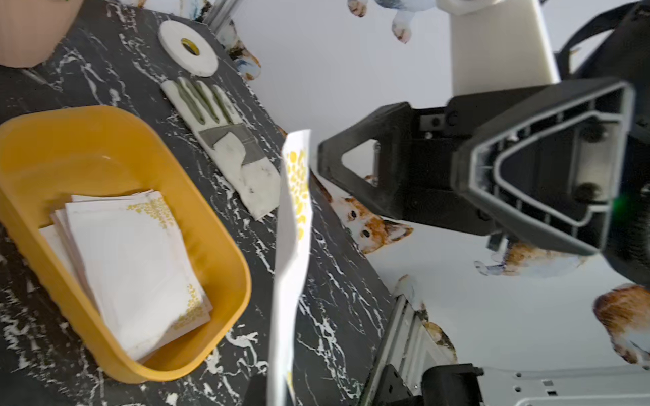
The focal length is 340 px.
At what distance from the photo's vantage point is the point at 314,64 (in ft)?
2.337

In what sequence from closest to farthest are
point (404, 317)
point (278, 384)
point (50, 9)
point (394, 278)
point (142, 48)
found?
point (278, 384) < point (50, 9) < point (142, 48) < point (404, 317) < point (394, 278)

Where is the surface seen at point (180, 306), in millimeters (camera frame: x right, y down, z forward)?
(-143, 96, 316)

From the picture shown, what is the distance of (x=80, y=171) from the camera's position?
0.312m

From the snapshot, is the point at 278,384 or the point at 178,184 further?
the point at 178,184

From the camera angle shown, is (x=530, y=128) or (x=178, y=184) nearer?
(x=530, y=128)

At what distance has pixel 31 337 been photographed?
227mm

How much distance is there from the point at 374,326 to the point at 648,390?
32.1cm

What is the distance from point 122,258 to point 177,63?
0.389m

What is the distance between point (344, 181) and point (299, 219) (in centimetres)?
8.8

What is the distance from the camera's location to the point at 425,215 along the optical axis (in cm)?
20.5

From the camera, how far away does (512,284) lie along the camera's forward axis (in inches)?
26.66

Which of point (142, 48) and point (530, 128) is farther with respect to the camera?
point (142, 48)

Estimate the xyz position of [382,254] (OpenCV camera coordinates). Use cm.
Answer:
(11.4, 10.3, 75.2)

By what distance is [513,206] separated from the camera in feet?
0.409

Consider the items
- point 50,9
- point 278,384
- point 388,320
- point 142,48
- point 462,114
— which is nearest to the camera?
point 278,384

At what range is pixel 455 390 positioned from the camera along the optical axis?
42.9 cm

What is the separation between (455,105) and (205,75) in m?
0.525

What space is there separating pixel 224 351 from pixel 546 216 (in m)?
0.325

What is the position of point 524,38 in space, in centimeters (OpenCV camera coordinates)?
(8.6, -6.8, 16.7)

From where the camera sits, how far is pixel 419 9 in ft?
2.053

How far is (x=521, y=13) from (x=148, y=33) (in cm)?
56.9

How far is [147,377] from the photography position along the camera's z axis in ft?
0.731
